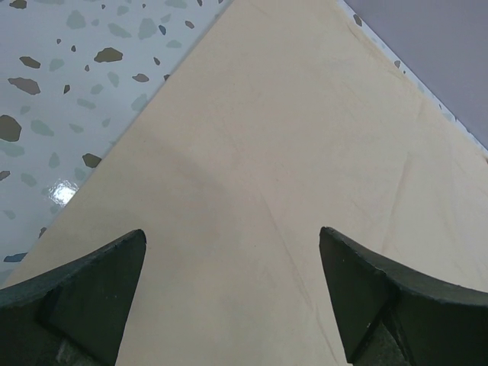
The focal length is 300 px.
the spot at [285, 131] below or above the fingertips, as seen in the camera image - above
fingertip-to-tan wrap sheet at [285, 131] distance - 20.6 cm
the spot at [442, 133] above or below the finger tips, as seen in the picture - above
